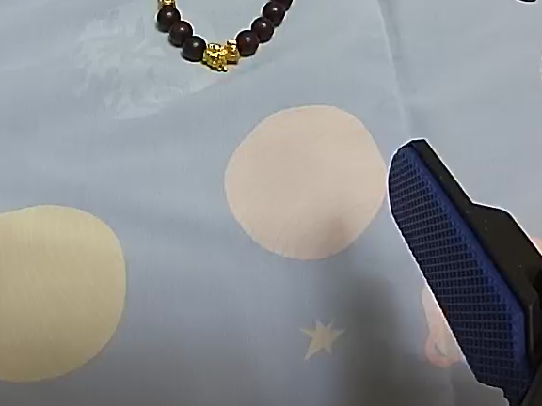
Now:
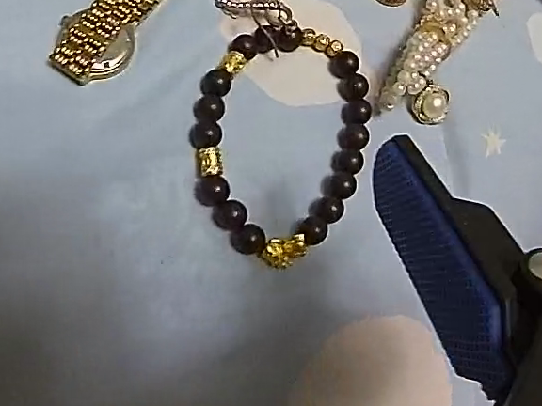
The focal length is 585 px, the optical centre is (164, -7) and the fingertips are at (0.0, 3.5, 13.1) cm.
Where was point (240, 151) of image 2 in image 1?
out of view
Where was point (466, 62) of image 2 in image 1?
out of view
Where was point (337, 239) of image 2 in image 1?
[271, 50]
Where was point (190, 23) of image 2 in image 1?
out of view
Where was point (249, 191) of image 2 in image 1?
[198, 20]
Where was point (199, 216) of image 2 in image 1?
[158, 39]
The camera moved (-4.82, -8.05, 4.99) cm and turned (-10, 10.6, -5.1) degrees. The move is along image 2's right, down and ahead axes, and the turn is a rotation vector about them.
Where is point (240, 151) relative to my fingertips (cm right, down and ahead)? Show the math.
Same point in image 1: out of view, so can't triangulate
Depth by eye ≈ 15.7 cm
Right of the camera ≈ 2.1 cm
Down from the camera ≈ 4.4 cm
Offset = (right, down, depth) − fingertips = (2.1, 4.4, 15.7) − (0.0, 3.5, 13.1) = (2.1, 0.9, 2.6) cm
Would the fingertips close on that exact spot? no
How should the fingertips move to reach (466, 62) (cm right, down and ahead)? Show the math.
Same point in image 1: out of view, so can't triangulate
Depth by eye ≈ 18.2 cm
Right of the camera ≈ 10.4 cm
Down from the camera ≈ 2.4 cm
Offset = (right, down, depth) − fingertips = (10.4, 2.4, 18.2) − (0.0, 3.5, 13.1) = (10.4, -1.1, 5.1) cm
Would the fingertips close on that exact spot? no
